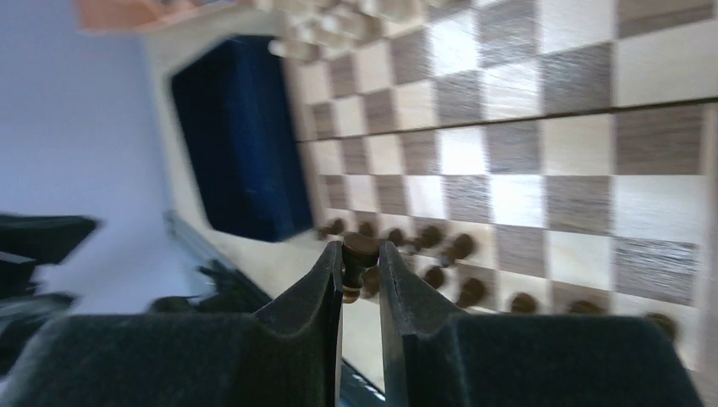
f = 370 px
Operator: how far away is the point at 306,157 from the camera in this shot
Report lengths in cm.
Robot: Around 32.5 cm
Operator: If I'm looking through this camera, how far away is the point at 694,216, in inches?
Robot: Around 5.9 in
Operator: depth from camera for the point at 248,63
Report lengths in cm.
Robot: Around 29.2 cm
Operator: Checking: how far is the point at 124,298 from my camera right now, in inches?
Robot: Around 28.5 in
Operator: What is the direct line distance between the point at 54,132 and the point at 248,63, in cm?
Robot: Around 46.4 cm
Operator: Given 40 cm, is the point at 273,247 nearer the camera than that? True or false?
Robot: False
